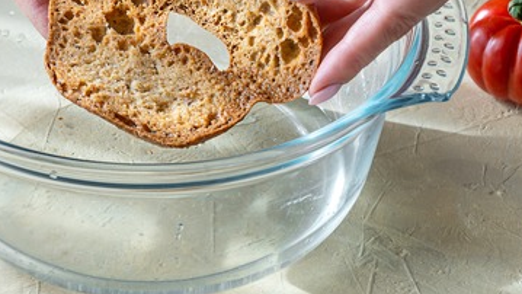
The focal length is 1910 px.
Q1. The rustic bread slice seen at (181, 74) — depth?
a) 1292 mm
b) 522 mm
c) 821 mm
d) 2034 mm
A1. c)

